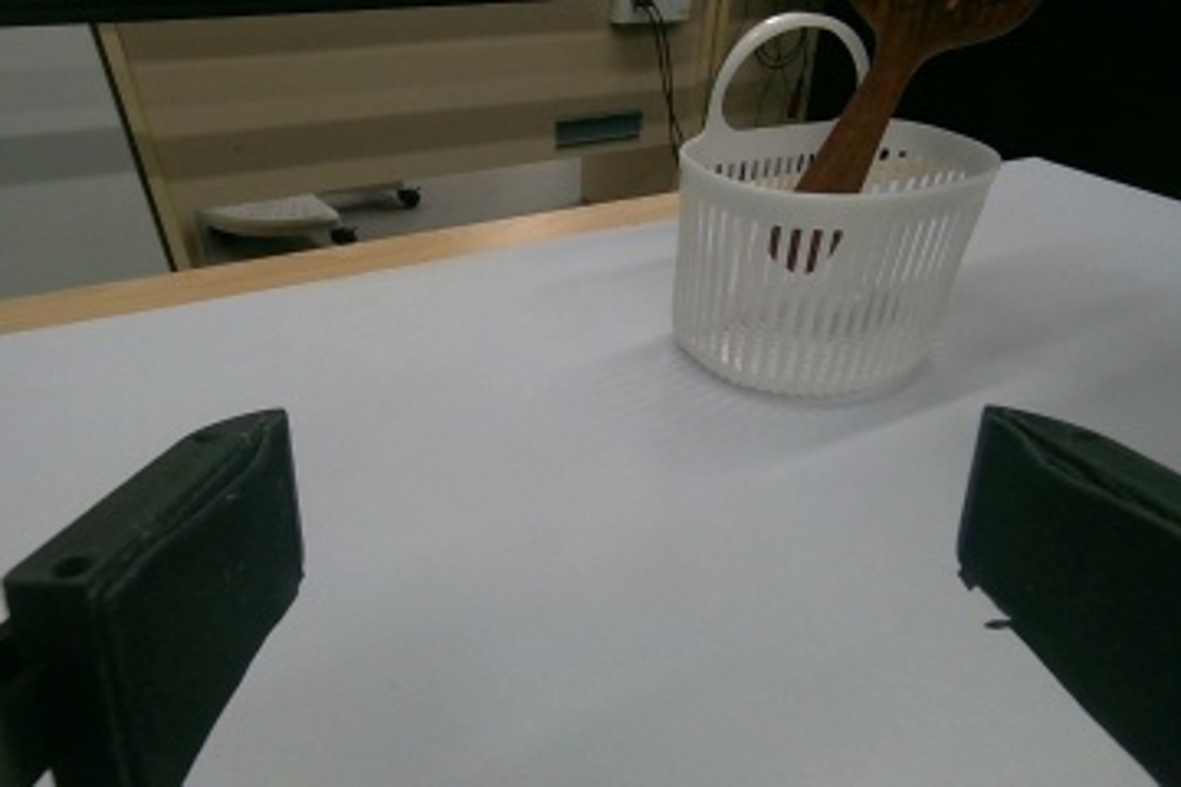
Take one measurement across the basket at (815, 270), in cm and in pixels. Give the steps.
Real size ~ 12.0 cm
Opposite edges: (684, 163), (957, 265)
Size in the image = sqrt((957 - 684)**2 + (265 - 163)**2) = 291 px
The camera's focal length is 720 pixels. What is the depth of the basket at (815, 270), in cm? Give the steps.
Depth = focal length * real size / size in the image = 720 * 12.0 / 291 = 29.7 cm
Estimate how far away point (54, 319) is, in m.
0.41
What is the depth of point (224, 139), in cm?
126.9
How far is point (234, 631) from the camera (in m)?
0.07
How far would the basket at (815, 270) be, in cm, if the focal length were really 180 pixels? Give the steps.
Depth = focal length * real size / size in the image = 180 * 12.0 / 291 = 7.4 cm
